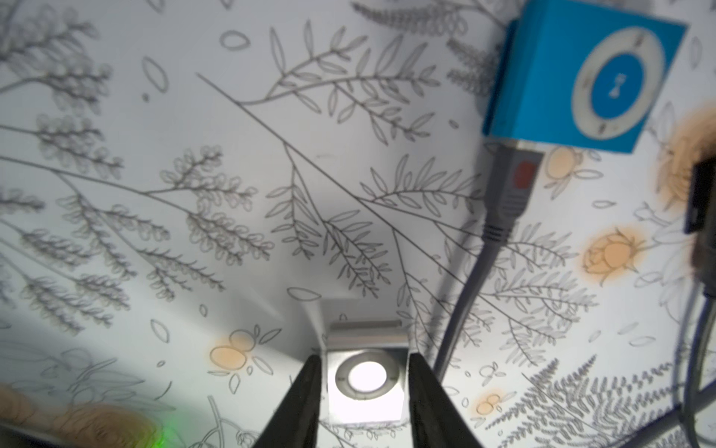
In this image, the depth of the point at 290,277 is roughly 8.5 cm.
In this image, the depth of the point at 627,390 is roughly 12.8 cm.
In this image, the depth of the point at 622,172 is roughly 8.3 cm.
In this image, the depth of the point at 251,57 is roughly 6.1 cm.
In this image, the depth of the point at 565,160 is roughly 7.9 cm.
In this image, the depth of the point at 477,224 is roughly 8.4 cm.
